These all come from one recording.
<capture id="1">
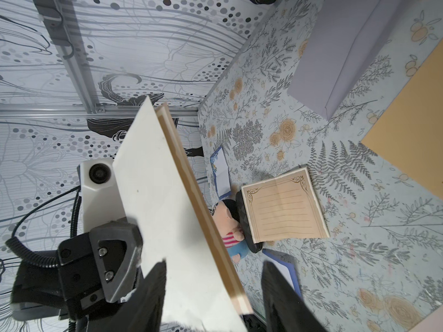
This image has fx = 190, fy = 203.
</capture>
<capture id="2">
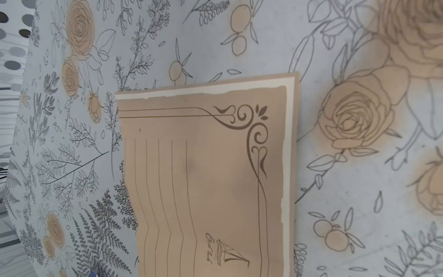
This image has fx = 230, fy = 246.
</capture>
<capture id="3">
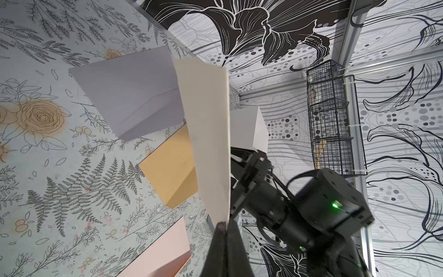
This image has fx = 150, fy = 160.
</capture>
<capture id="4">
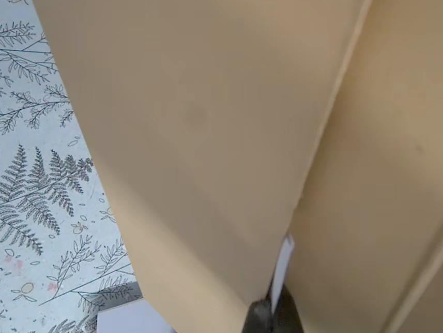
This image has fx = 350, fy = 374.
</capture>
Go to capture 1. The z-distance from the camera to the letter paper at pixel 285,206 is 43.9 centimetres.
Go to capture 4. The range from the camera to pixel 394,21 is 4.3 centimetres.
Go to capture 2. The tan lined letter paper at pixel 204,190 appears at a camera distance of 13.7 centimetres.
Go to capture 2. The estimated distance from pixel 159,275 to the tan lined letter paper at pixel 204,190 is 8.6 centimetres.
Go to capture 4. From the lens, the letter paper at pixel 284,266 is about 9.2 centimetres away.
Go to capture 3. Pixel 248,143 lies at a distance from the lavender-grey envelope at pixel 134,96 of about 31.2 centimetres.
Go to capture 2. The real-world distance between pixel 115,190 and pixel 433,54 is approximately 20.7 centimetres.
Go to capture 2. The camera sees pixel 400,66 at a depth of 8.1 centimetres.
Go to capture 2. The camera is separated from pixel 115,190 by 19.2 centimetres.
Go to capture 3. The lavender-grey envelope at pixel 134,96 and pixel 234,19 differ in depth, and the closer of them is the lavender-grey envelope at pixel 134,96.
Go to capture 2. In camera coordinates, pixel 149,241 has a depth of 17.4 centimetres.
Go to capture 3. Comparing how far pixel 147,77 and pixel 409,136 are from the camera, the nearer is pixel 147,77.
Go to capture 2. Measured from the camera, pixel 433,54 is 7.6 centimetres away.
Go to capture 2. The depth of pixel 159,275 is 17.2 centimetres.
